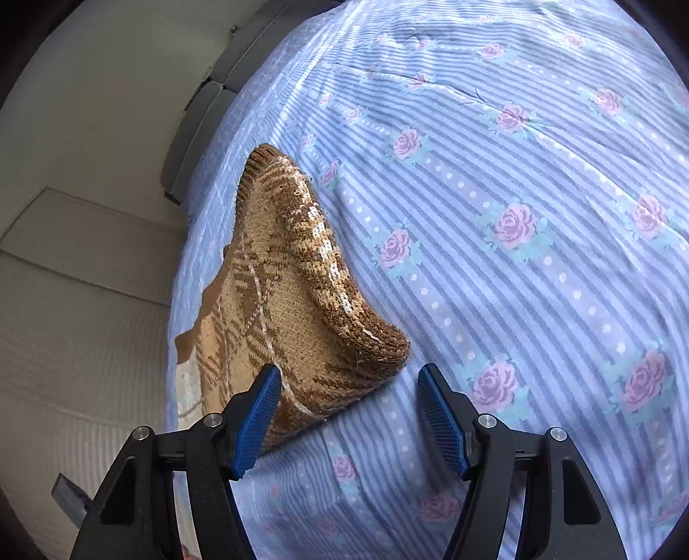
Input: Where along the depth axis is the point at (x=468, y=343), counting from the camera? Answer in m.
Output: roughly 0.104 m
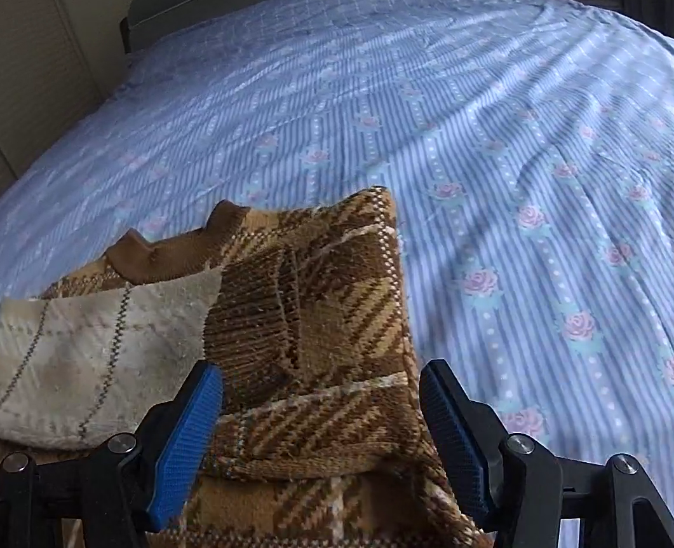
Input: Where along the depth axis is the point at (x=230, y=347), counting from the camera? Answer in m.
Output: roughly 0.199 m
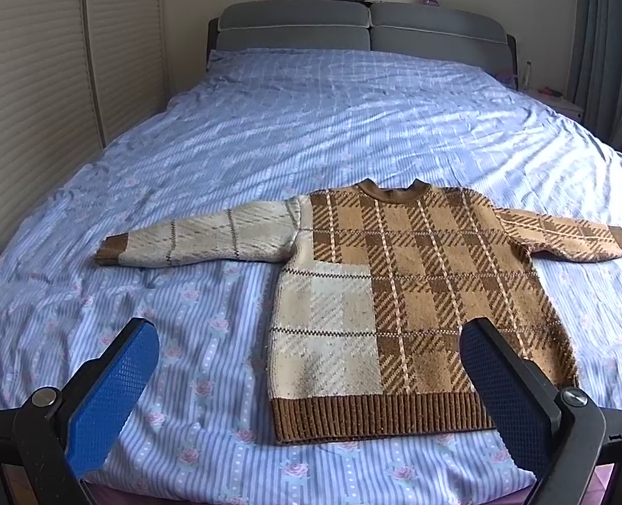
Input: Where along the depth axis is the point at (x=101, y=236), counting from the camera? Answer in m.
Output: roughly 0.568 m
